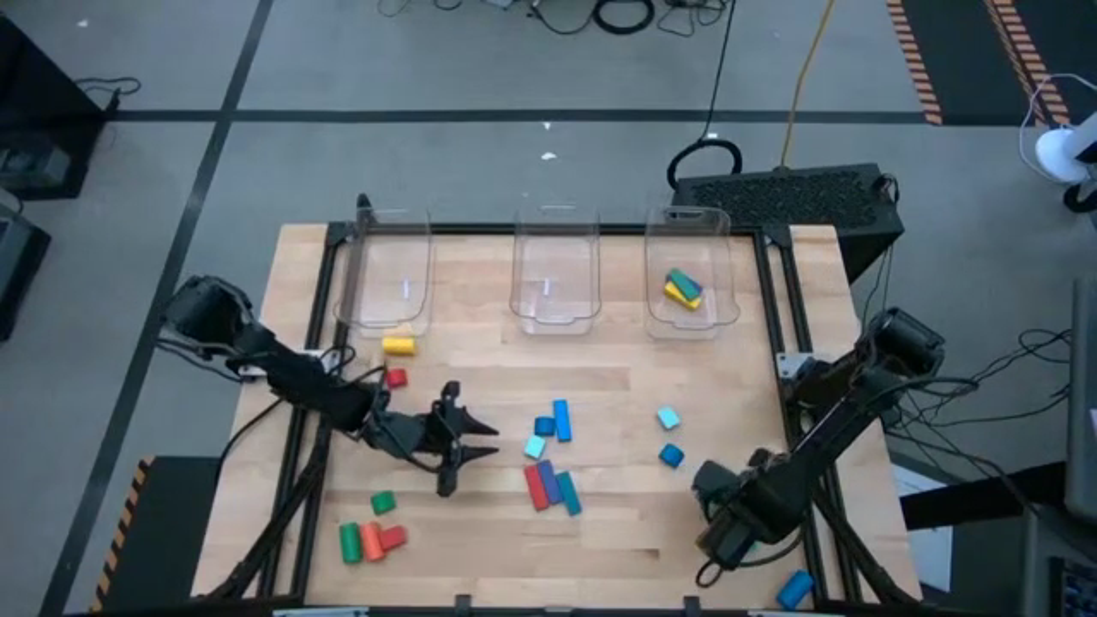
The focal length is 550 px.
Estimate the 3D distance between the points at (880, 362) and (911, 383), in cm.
8.8
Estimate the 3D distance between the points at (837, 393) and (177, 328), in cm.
94.3
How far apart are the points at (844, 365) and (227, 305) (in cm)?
85.5
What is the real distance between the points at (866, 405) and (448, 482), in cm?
57.2
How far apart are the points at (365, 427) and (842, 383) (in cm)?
71.7
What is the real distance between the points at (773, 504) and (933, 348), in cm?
26.4
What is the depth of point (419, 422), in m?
0.85
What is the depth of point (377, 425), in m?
0.75
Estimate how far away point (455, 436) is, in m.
0.82
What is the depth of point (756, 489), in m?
0.67
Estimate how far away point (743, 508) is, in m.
0.71
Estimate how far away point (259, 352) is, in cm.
69.6
